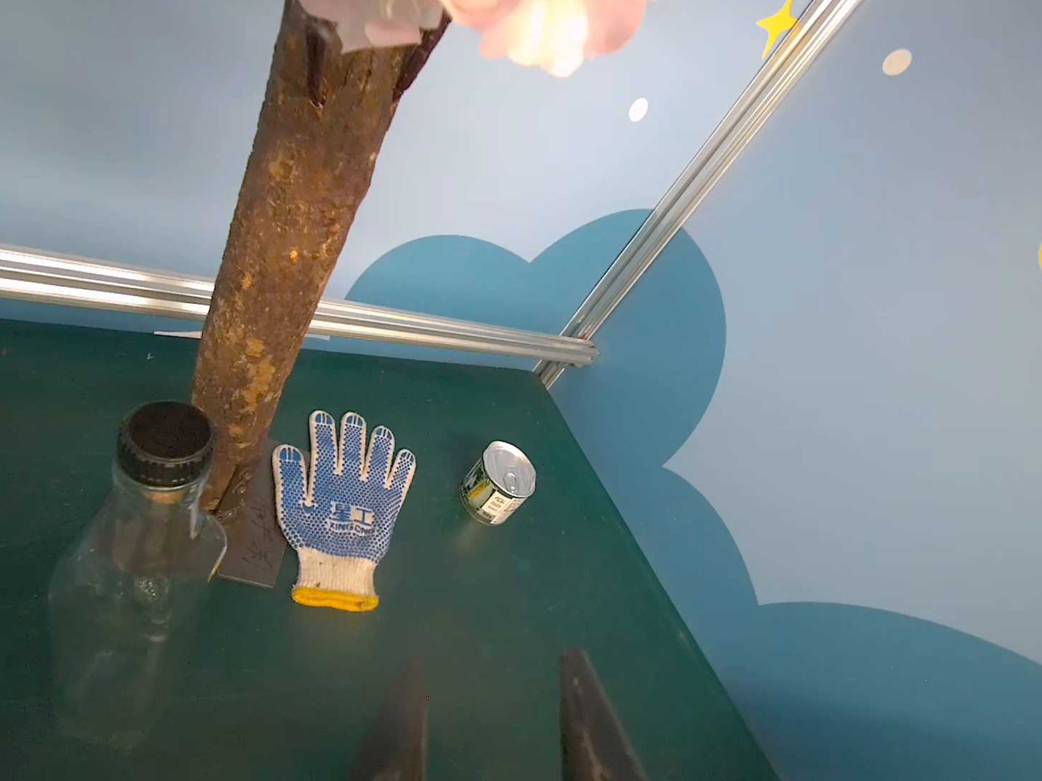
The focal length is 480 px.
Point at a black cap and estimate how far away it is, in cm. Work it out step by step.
Pixel: (166, 445)
Endpoints: (165, 401), (165, 486)
Apparent size = 486 - 401 = 85 px
True size ≈ 2.7 cm
Distance = focal length * true size / apparent size = 480 * 2.7 / 85 = 15.2 cm
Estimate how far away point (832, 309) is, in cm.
56.0
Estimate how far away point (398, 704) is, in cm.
8.5
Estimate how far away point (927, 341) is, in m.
0.499
